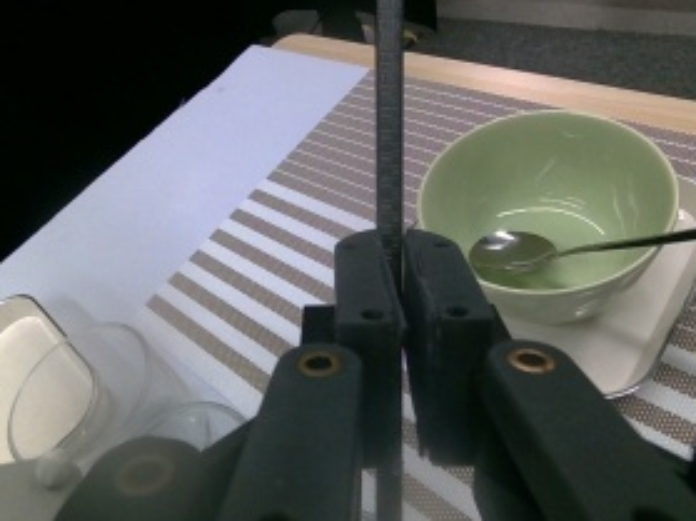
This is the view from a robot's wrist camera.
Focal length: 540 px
distance from camera to the green bowl at pixel (550, 183) = 31.2 centimetres
camera-to-spot at pixel (487, 260) distance = 30.4 centimetres
more distant: the spot at pixel (537, 397) or the spot at pixel (462, 245) = The spot at pixel (462, 245)
